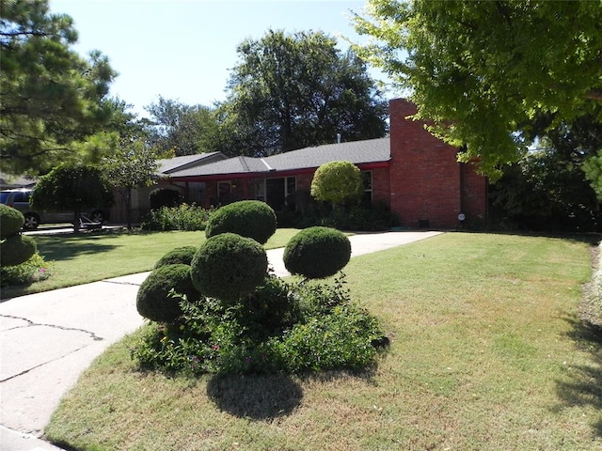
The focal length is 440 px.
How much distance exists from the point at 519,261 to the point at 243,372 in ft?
23.8

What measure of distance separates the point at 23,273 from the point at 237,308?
17.8 ft

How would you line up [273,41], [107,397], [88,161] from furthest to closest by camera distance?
[273,41] → [88,161] → [107,397]

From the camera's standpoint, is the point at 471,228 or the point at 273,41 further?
the point at 273,41

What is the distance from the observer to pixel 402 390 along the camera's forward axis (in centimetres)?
345

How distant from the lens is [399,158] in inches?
707

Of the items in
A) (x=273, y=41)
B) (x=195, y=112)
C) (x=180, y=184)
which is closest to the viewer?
(x=180, y=184)

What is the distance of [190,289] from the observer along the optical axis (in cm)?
436

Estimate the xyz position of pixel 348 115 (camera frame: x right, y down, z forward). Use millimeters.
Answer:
(4317, -10045, 39562)

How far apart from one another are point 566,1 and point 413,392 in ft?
10.9

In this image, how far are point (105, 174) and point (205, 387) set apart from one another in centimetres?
1781

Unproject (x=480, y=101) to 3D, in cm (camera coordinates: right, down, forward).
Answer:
(199, -139, 484)

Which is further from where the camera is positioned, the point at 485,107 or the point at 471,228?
the point at 471,228

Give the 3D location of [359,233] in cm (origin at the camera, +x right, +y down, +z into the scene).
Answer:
(217, 29, 1603)

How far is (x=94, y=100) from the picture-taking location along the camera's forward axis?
468 centimetres

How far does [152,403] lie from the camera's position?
332cm

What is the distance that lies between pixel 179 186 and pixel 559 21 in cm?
2311

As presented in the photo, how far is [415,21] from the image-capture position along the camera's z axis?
456 centimetres

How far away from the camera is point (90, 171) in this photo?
60.1ft

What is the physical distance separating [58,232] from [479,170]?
18951mm

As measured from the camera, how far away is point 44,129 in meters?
3.95

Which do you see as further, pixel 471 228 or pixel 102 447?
pixel 471 228

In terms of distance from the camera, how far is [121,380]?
3.75m
